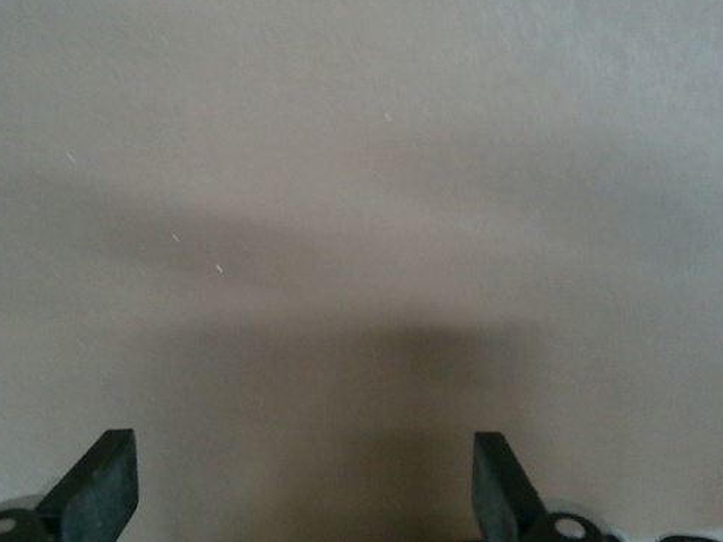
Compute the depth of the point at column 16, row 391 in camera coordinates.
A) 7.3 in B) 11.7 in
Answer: B) 11.7 in
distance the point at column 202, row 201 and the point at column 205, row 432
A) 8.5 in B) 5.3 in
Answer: B) 5.3 in
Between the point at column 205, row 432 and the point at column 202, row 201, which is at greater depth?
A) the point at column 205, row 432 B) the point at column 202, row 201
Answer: A) the point at column 205, row 432
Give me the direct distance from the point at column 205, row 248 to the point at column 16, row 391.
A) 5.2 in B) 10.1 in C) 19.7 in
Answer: A) 5.2 in
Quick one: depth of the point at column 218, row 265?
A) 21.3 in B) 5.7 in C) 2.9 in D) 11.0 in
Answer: D) 11.0 in
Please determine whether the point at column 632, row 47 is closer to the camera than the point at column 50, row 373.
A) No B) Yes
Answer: B) Yes
